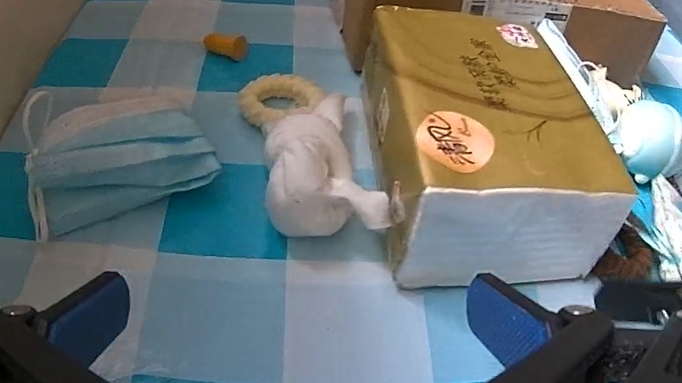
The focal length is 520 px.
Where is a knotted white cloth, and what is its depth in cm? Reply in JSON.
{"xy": [312, 189], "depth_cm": 19.6}
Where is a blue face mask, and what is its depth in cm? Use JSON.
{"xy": [120, 161], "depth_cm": 20.8}
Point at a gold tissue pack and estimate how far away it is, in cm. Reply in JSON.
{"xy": [485, 133], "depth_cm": 18.3}
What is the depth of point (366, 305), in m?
0.20
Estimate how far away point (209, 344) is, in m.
0.18
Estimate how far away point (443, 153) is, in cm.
17.5
